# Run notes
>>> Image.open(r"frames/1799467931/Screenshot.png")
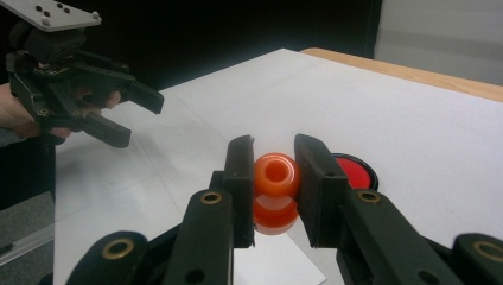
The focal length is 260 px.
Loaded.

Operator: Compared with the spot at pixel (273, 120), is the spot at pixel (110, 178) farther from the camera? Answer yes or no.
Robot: no
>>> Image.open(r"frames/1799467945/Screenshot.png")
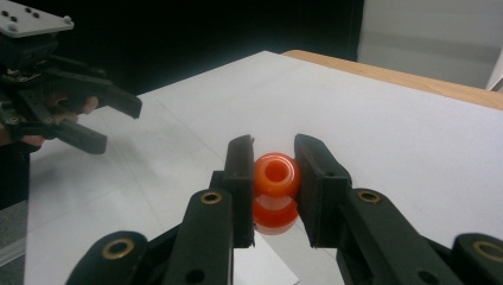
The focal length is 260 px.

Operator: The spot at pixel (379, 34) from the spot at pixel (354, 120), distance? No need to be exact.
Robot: 144 cm
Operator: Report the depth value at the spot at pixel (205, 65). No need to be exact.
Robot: 76 cm
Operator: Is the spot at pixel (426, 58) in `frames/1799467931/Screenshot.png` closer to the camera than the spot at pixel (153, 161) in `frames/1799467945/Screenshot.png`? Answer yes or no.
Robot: no
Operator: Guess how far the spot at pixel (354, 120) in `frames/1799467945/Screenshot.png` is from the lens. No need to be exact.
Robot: 34 cm
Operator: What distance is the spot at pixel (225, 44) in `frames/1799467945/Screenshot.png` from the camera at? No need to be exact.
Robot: 80 cm
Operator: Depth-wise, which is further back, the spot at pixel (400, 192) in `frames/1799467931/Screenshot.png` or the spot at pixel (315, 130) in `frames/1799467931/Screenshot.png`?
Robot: the spot at pixel (315, 130) in `frames/1799467931/Screenshot.png`
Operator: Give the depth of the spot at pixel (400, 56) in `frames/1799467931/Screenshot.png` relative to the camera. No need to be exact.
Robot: 150 cm
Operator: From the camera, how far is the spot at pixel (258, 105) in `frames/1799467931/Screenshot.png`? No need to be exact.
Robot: 40 cm
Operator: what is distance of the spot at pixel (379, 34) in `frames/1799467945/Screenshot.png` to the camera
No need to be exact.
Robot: 150 cm
